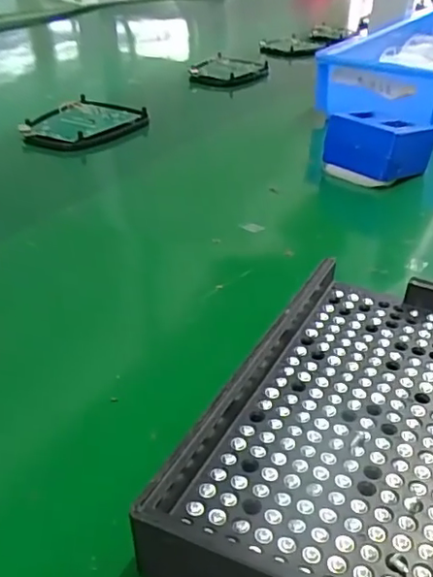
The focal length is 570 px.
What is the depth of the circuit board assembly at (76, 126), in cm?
41.0
